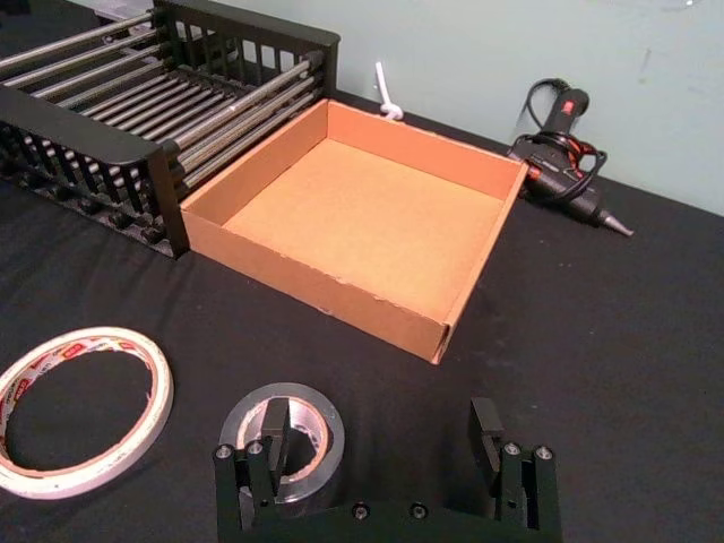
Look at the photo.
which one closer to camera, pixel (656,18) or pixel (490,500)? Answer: Pixel (490,500)
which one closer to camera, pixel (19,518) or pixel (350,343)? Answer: Pixel (19,518)
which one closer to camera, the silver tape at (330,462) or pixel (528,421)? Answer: The silver tape at (330,462)
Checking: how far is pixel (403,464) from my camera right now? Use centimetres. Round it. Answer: ~23 cm
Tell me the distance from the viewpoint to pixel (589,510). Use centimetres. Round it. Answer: ~22 cm
